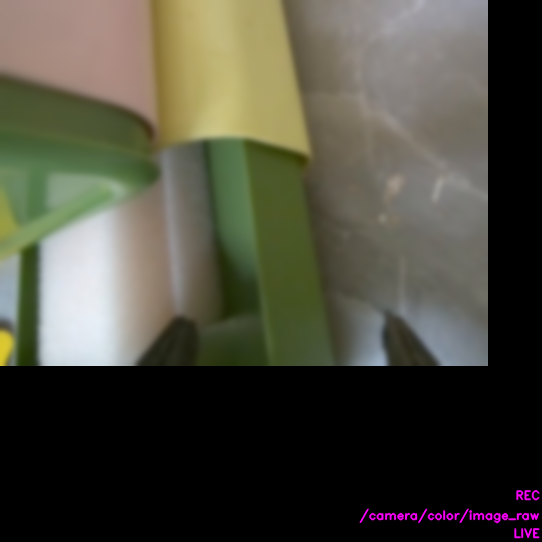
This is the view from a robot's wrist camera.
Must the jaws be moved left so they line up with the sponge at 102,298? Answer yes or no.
Yes

